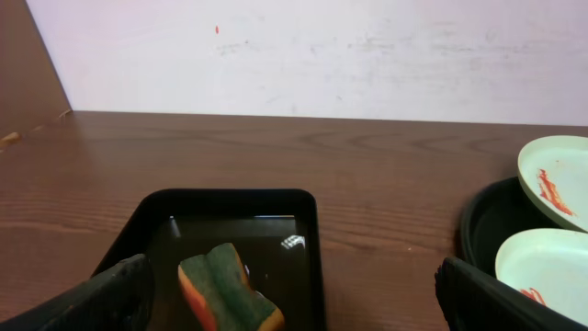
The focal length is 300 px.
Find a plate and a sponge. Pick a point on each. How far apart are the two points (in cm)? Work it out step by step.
Plate: at (542, 256), depth ≈ 29.4 cm
Sponge: at (231, 308), depth ≈ 22.6 cm
Gap in the image plane ≈ 29.4 cm
Depth gap = 29.4 − 22.6 = 6.8 cm
Total distance = √(gap in the image plane² + depth gap²) = √(29.4² + 6.8²) = 30.2 cm
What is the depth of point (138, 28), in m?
0.525
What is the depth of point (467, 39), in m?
0.504
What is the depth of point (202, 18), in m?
0.510
